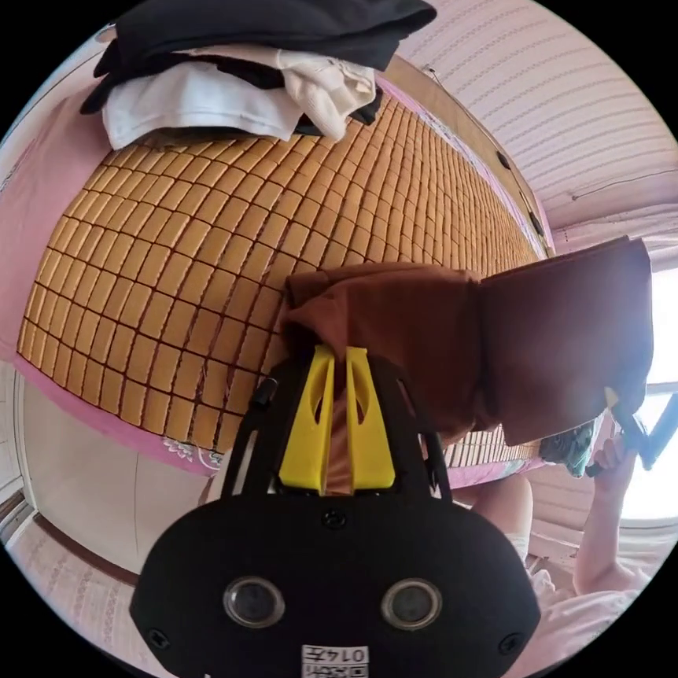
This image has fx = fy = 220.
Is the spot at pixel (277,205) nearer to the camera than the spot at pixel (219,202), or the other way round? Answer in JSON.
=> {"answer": "spot at pixel (219,202)"}
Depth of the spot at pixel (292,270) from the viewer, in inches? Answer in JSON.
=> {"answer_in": 8}
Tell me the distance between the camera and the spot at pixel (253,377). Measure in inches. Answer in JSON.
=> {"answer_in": 7}
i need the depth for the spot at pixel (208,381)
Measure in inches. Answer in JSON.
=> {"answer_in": 6}
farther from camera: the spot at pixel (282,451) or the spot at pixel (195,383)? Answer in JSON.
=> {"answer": "spot at pixel (195,383)"}
